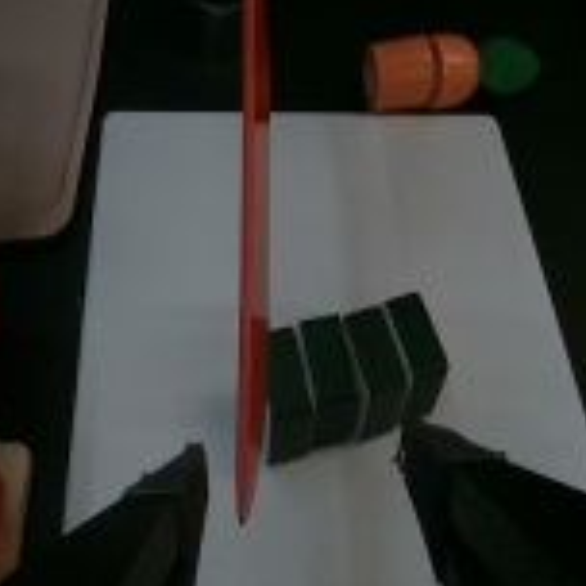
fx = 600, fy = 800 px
(1) How far from the camera would you say the dark green sushi roll located at (360,379) is?
Solution: The camera is separated from the dark green sushi roll located at (360,379) by 28.4 centimeters.
(2) Kindly provide the distance between the dark green sushi roll located at (360,379) and the pink plate located at (13,59).
Solution: The segment joining the dark green sushi roll located at (360,379) and the pink plate located at (13,59) has a length of 33.2 centimeters.
(3) The pink plate located at (13,59) is how far from the camera?
Solution: The depth of the pink plate located at (13,59) is 45.0 centimeters.
